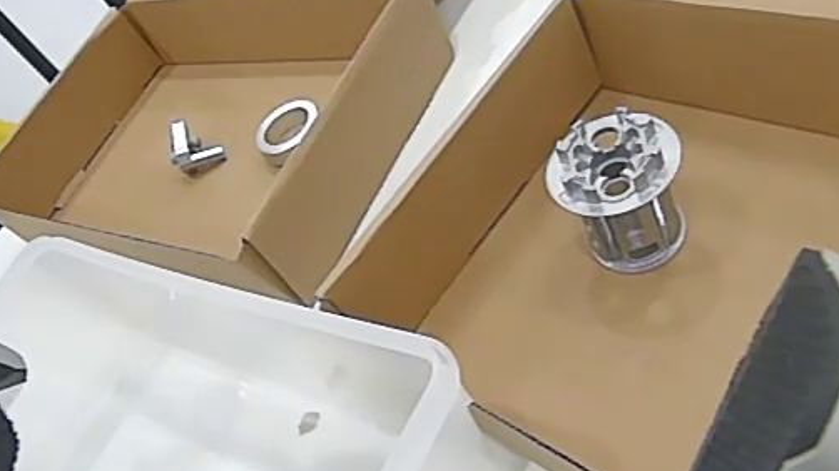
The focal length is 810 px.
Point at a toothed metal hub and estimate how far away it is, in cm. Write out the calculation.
Position in the image: (610, 172)
Opposite edges: (551, 193), (669, 188)
Size in pixels = sqrt((669 - 551)^2 + (193 - 188)^2) = 118 px
Physical size: about 4.9 cm
Distance = focal length * physical size / size in pixels = 810 * 4.9 / 118 = 33.6 cm
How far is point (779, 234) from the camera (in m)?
0.342
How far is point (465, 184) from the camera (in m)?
0.396
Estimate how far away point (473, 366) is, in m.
0.375
